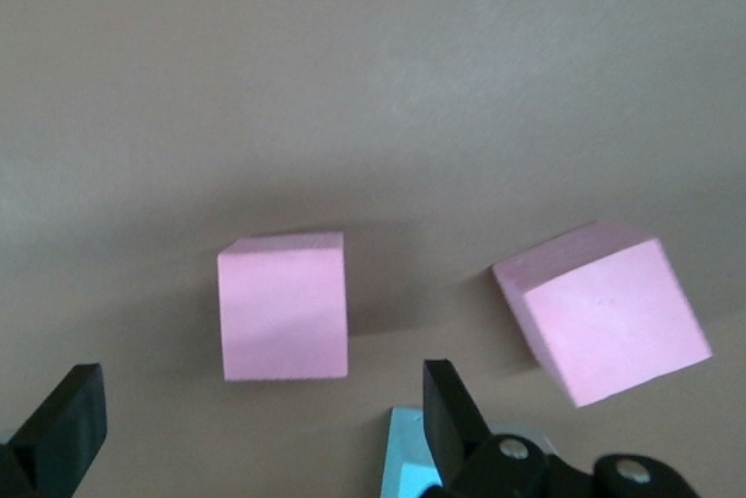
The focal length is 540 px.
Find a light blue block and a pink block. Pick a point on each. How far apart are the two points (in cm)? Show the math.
Light blue block: at (411, 472), depth: about 25.8 cm
Pink block: at (598, 302), depth: about 24.2 cm
Gap across the image: about 11.7 cm
Depth gap = 25.8 - 24.2 = 1.6 cm
Straight-line distance = sqrt(gap across the image^2 + depth gap^2) = sqrt(11.7^2 + 1.6^2) = 11.8 cm
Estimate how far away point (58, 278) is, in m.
0.333
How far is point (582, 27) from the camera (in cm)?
29.1
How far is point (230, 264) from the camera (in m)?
0.259
